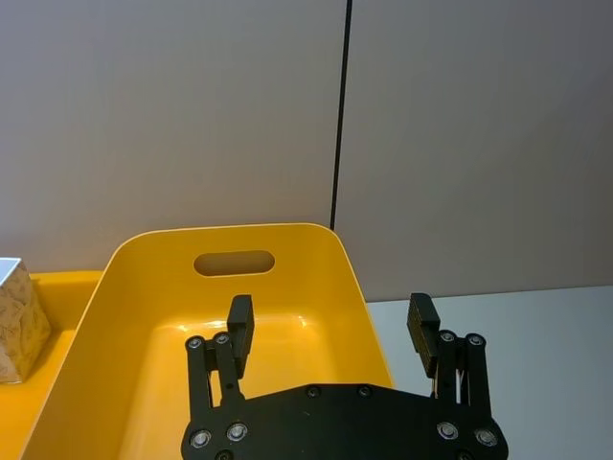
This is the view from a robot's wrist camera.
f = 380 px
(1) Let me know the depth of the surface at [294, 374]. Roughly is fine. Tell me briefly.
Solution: 372 mm, roughly.
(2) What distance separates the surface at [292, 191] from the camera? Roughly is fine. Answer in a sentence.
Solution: The camera is 351 mm from the surface at [292, 191].
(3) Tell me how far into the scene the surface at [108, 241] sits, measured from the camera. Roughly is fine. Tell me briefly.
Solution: 360 mm, roughly.
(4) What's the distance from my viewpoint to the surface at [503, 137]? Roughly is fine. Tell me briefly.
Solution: 340 mm or so.
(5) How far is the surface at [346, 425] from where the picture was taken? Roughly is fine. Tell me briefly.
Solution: Depth: 110 mm.
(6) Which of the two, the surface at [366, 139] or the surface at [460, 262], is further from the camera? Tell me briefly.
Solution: the surface at [460, 262]
